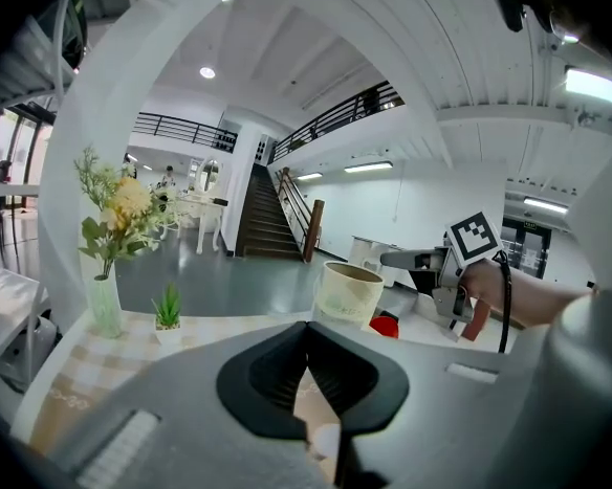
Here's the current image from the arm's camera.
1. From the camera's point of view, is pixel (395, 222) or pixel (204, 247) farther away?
pixel (395, 222)
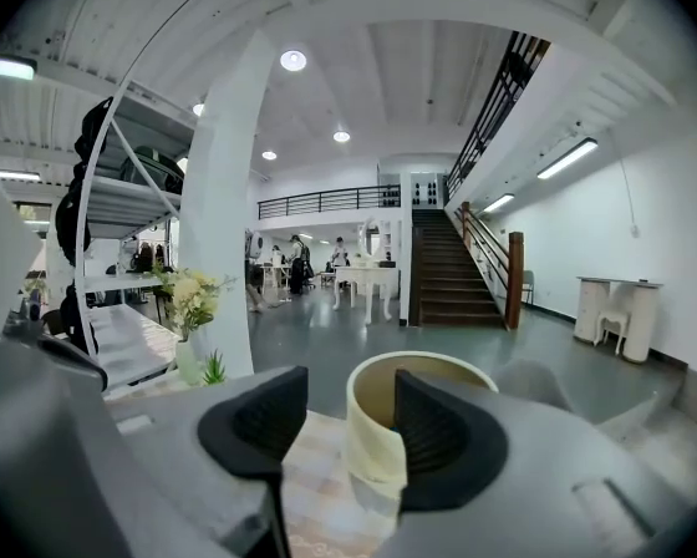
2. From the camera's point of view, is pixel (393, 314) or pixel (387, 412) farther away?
pixel (393, 314)
